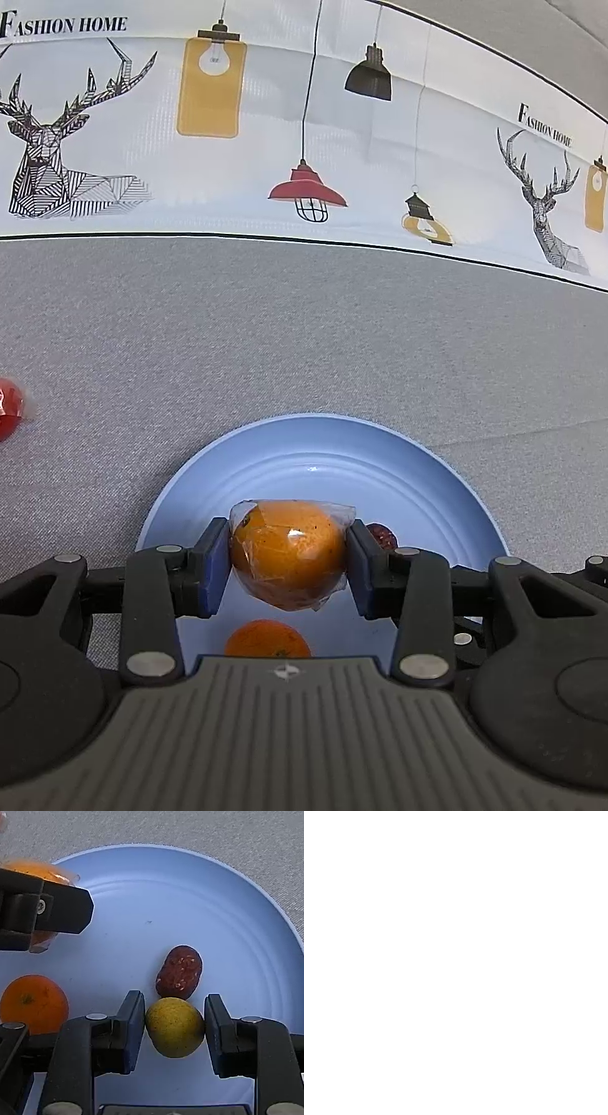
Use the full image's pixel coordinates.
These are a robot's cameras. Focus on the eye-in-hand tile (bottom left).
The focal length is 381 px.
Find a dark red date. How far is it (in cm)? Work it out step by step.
Pixel: (180, 971)
Opposite edges: (161, 967), (199, 980)
Size in pixels = √((199 − 161)² + (980 − 967)²) = 40 px
Real size ≈ 2.1 cm
Depth = focal length × real size ÷ size in pixels = 381 × 2.1 ÷ 40 = 20.0 cm
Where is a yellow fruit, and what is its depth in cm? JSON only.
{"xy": [175, 1028], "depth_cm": 12.8}
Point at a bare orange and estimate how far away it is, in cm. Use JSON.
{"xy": [34, 1004], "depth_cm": 17.5}
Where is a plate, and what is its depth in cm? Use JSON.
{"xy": [229, 908], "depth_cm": 22.9}
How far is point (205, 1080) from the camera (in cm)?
18.1
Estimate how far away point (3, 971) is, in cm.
21.1
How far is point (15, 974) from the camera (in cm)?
21.2
